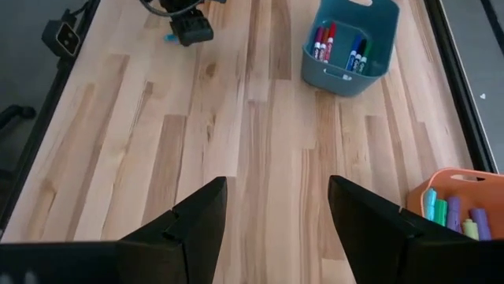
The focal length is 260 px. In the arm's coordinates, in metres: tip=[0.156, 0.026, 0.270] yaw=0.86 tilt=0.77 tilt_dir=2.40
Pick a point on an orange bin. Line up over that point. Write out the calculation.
Orange bin: pixel (480, 192)
Where the gripper would land: (258, 234)
Gap right in the picture ~ 0.332 m
Gap up in the picture ~ 0.057 m
Picture right, in the arm's axes = (cos(yaw), sin(yaw)) = (cos(0.86), sin(0.86)) = (0.652, 0.758)
Picture up, in the arm's axes = (-sin(yaw), cos(yaw)) = (-0.758, 0.652)
Move = gap right * picture right + gap up * picture up = 0.332 * (0.652, 0.758) + 0.057 * (-0.758, 0.652) = (0.173, 0.289) m
New position = tip + move = (0.156, 0.026) + (0.173, 0.289) = (0.329, 0.315) m
Length of the move = sqrt(0.173**2 + 0.289**2) = 0.337 m
Lined up before moving (within 0.02 m)? 0.337 >= 0.02, so no
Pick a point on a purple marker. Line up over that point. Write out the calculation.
Purple marker: pixel (478, 213)
Where the gripper would land: (258, 234)
Gap right in the picture ~ 0.336 m
Gap up in the picture ~ 0.030 m
Picture right, in the arm's axes = (cos(yaw), sin(yaw)) = (cos(0.86), sin(0.86)) = (0.652, 0.758)
Picture up, in the arm's axes = (-sin(yaw), cos(yaw)) = (-0.758, 0.652)
Move = gap right * picture right + gap up * picture up = 0.336 * (0.652, 0.758) + 0.030 * (-0.758, 0.652) = (0.196, 0.274) m
New position = tip + move = (0.156, 0.026) + (0.196, 0.274) = (0.352, 0.300) m
Length of the move = sqrt(0.196**2 + 0.274**2) = 0.337 m
Lined up before moving (within 0.02 m)? 0.337 >= 0.02, so no
